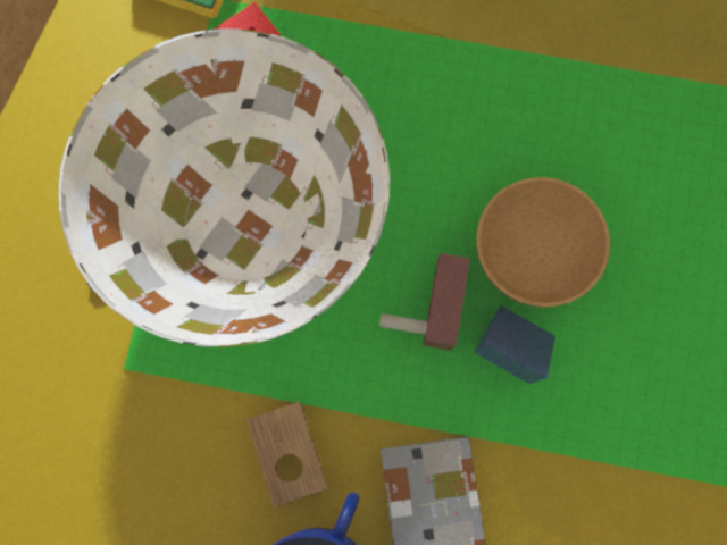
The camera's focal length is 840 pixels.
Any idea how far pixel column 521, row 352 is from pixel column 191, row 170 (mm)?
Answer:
about 324 millimeters
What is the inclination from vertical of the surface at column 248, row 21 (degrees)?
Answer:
about 89°
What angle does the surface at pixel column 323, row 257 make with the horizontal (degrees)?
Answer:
about 55°
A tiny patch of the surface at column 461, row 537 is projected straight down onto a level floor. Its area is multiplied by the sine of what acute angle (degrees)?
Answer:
about 90°
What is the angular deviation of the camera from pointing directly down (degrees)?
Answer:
about 11°
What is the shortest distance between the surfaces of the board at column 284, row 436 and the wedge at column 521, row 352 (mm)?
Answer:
about 153 millimeters
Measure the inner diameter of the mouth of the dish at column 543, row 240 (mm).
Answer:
about 105 millimeters
